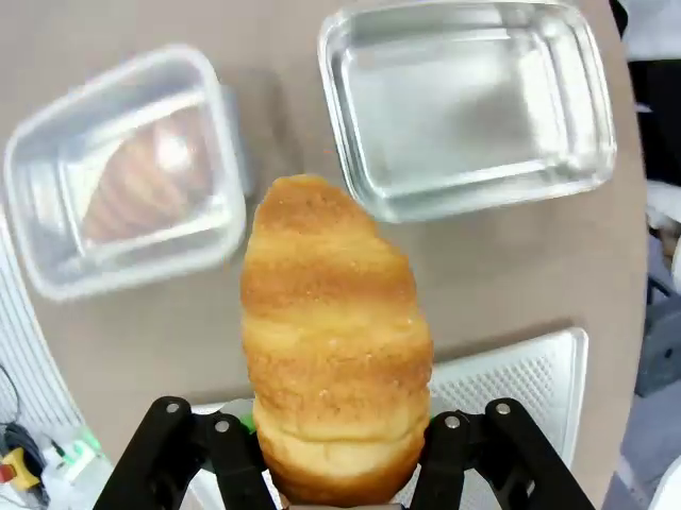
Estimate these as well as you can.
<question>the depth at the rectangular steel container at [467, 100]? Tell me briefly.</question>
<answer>Somewhere near 25.0 cm.</answer>
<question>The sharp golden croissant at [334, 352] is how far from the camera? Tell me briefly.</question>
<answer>About 8.4 cm from the camera.</answer>
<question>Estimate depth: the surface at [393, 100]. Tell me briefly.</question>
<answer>Close to 25.2 cm.</answer>
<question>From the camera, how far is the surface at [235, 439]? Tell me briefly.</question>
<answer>9.2 cm, roughly.</answer>
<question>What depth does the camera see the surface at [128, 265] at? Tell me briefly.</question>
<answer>Depth: 23.7 cm.</answer>
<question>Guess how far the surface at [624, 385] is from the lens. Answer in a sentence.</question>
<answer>It's roughly 31.4 cm from the lens.</answer>
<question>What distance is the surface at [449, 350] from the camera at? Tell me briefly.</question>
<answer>Approximately 30.3 cm.</answer>
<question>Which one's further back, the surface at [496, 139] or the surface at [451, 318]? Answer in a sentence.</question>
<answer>It would be the surface at [451, 318].</answer>
